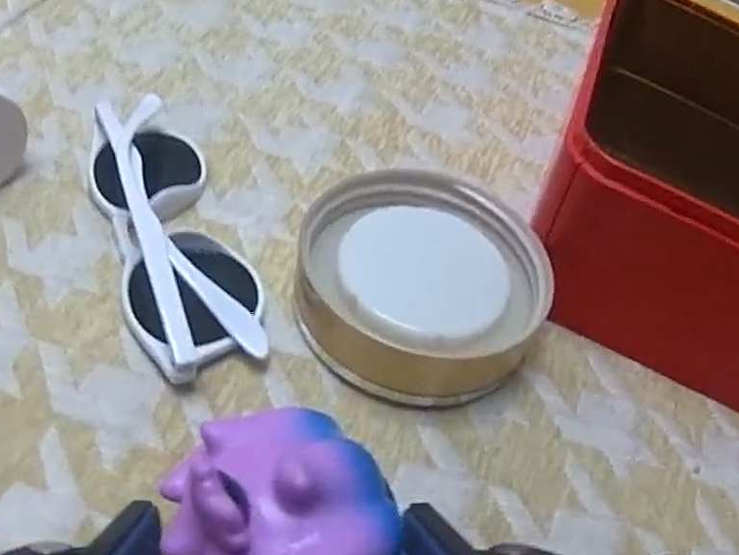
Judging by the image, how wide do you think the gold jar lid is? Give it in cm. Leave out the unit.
7.5

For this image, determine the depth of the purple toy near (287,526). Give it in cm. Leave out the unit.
12.1

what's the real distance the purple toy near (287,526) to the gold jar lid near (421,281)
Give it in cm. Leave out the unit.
10.8

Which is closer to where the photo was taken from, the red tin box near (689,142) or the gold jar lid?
gold jar lid

